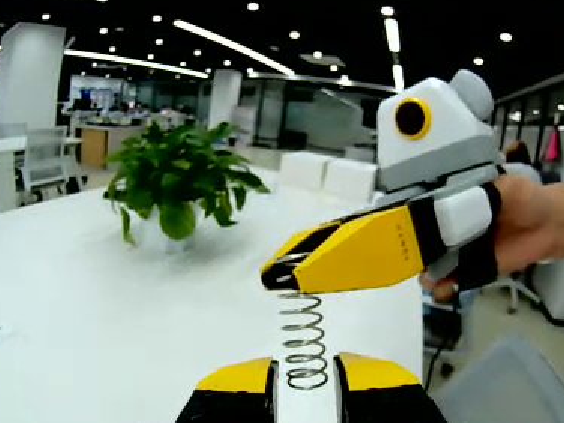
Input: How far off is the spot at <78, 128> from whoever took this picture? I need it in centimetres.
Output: 420.5 centimetres from the camera.
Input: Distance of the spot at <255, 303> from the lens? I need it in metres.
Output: Somewhere near 0.567 metres.
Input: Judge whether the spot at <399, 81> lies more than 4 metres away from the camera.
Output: yes
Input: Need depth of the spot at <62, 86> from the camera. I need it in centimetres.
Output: It's 452.6 centimetres away.
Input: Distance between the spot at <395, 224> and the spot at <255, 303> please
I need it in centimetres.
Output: Straight line: 49.7 centimetres.
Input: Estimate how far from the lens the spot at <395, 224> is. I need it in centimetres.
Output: The camera is 10.6 centimetres from the spot at <395, 224>.
